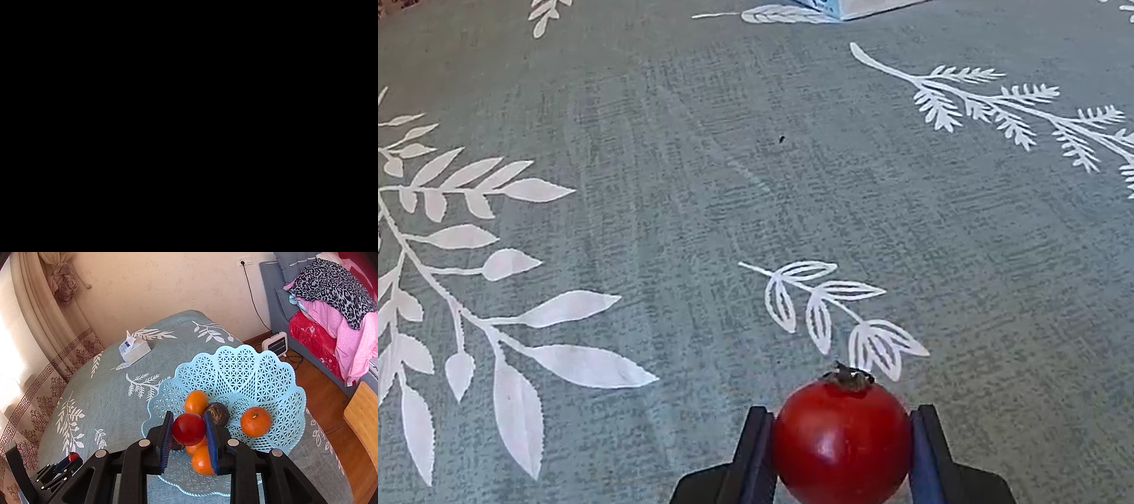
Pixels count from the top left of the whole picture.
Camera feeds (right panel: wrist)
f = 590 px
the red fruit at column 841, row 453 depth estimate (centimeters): 10.7
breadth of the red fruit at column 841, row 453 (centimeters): 2.9
